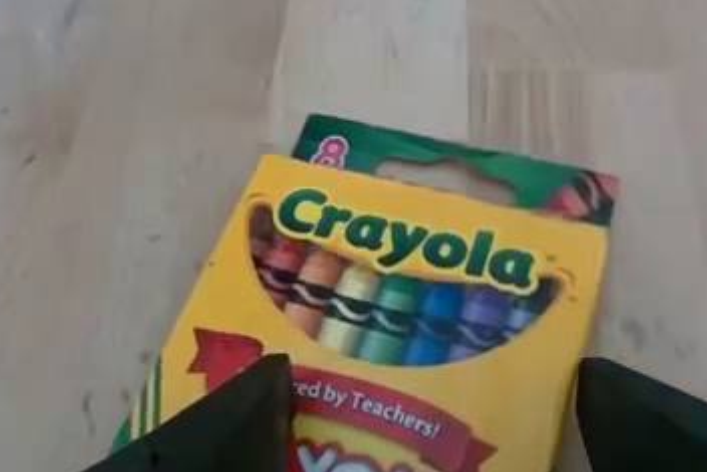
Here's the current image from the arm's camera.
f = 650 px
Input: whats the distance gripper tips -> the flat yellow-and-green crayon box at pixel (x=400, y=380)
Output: About 9 millimeters.
